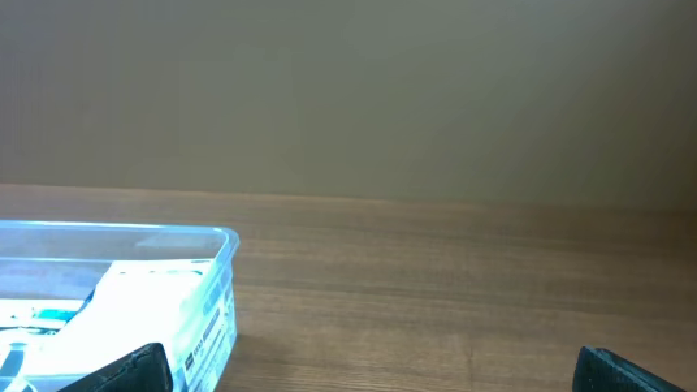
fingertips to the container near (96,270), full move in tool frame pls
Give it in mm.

Left 228 mm / down 108 mm / forward 207 mm

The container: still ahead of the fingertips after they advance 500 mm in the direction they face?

No

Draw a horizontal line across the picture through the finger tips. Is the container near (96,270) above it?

Yes

